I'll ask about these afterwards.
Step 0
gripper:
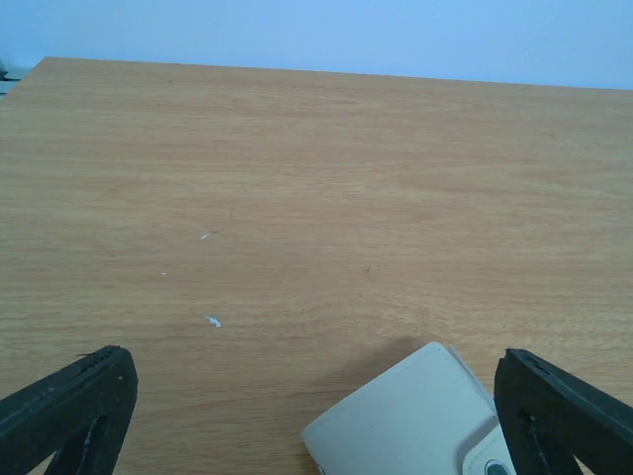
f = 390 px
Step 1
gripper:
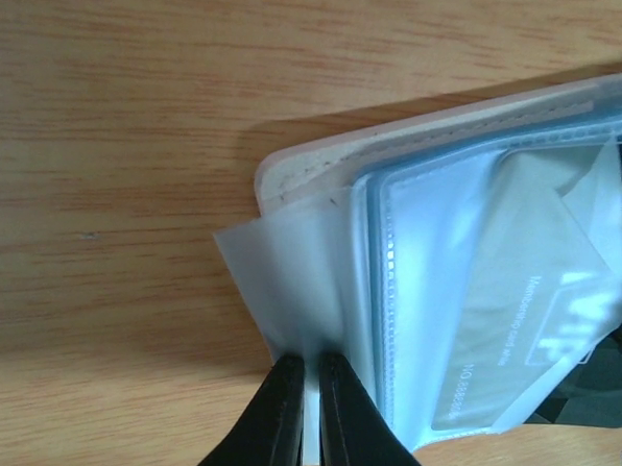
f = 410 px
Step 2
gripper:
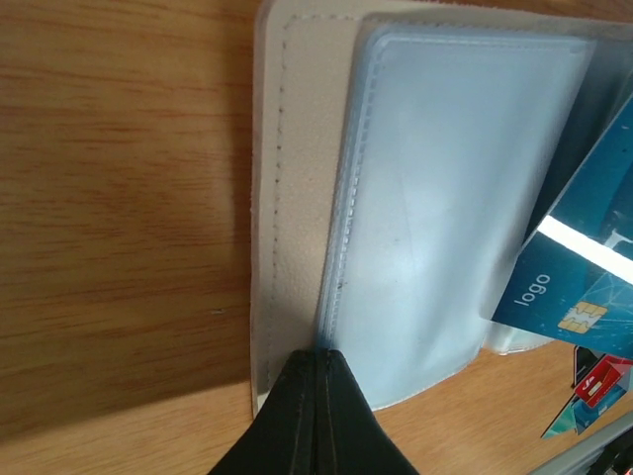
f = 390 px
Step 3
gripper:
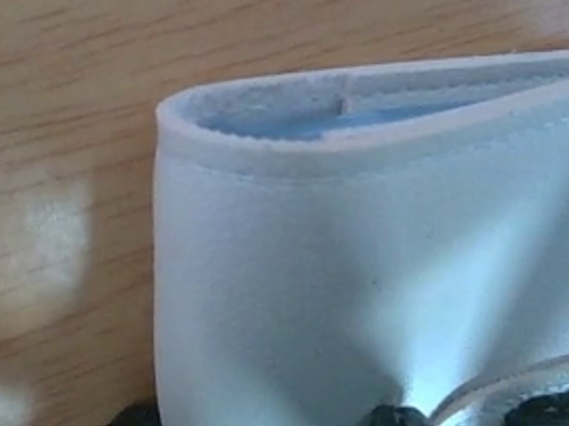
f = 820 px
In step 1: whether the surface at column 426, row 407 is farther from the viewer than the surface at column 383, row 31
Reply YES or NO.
YES
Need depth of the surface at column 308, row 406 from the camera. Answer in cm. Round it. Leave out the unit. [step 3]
8
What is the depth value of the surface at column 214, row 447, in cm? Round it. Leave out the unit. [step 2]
10
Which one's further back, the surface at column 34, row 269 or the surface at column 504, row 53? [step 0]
surface at column 504, row 53
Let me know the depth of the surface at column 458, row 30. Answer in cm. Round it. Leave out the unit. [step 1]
6
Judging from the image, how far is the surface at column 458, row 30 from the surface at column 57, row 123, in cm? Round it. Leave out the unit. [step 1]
6
